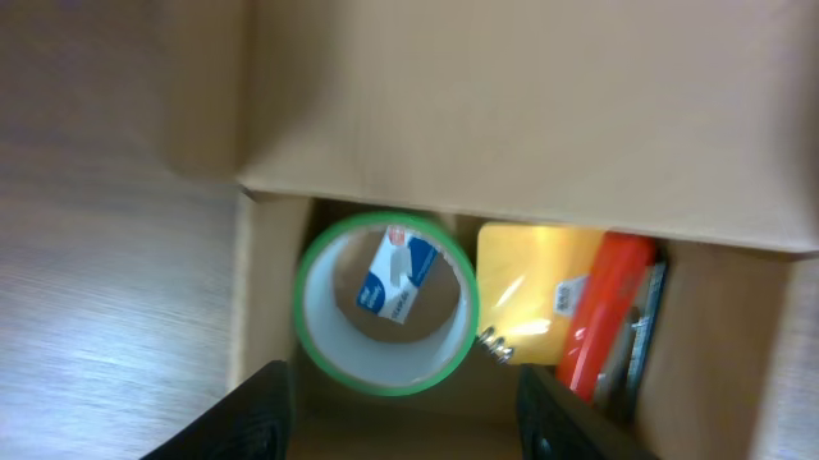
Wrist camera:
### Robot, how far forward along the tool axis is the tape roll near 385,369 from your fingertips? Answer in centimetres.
About 9.1 cm.

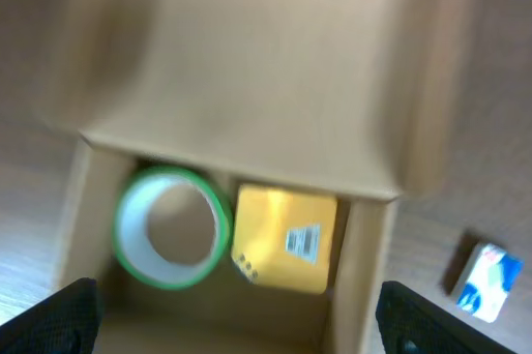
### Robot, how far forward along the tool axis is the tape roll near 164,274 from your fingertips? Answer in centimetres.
About 13.2 cm.

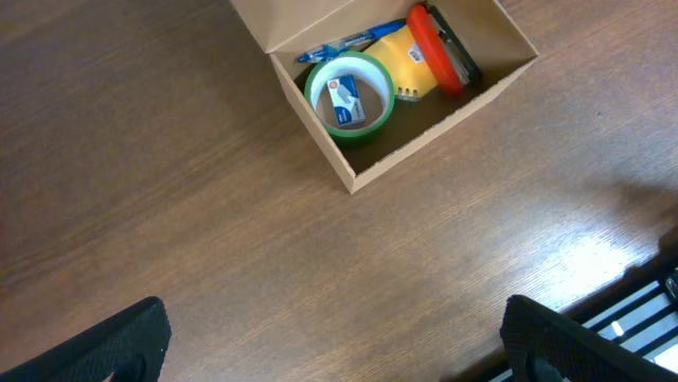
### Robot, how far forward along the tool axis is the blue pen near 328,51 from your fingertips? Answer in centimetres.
About 29.1 cm.

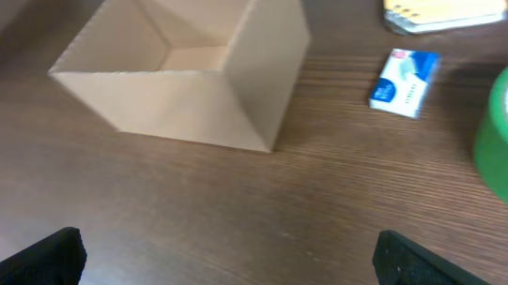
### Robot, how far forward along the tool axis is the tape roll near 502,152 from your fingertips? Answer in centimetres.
About 6.4 cm.

